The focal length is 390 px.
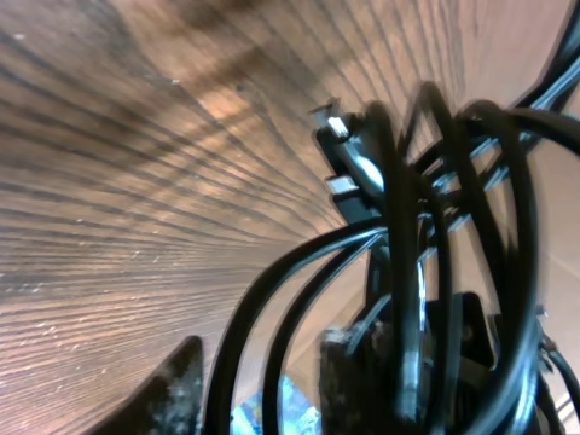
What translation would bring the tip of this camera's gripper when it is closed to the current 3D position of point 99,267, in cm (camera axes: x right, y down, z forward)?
(-5.1, -1.9, 2.1)

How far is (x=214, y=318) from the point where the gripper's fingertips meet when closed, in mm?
149

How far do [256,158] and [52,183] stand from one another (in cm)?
7.4

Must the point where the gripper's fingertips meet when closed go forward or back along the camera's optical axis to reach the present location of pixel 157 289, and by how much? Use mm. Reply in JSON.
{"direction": "forward", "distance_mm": 58}

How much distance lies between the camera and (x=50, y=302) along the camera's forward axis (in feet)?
0.36

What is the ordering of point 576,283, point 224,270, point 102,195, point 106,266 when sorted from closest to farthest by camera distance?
1. point 102,195
2. point 106,266
3. point 224,270
4. point 576,283

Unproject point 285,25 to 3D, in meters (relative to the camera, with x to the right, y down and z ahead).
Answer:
(-0.001, -0.052, 0.106)

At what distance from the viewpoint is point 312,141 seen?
0.17m

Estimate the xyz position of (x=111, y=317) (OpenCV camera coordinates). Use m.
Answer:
(-0.066, 0.037, 0.140)

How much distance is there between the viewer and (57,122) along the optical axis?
0.242 ft

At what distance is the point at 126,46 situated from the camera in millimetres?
74

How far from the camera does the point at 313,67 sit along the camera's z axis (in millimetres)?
131

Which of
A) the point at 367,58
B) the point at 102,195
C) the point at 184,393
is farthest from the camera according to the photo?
the point at 367,58

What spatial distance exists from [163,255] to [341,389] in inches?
3.51

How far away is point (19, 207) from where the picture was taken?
0.08m

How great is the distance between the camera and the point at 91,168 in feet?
0.29

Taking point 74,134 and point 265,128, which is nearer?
point 74,134

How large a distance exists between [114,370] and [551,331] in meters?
0.88

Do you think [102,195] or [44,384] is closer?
[102,195]

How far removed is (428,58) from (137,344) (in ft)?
0.67

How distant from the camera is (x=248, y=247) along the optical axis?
19.7 centimetres

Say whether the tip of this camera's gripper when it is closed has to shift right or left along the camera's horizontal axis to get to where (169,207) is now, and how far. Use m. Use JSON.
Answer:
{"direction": "left", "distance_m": 0.031}

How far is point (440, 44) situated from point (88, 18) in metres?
0.19

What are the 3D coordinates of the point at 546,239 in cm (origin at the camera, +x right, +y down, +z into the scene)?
(52.6, 4.6, 83.0)

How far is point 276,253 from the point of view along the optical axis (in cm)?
23.9

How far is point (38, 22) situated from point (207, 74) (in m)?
0.04

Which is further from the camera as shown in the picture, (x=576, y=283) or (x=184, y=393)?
(x=576, y=283)
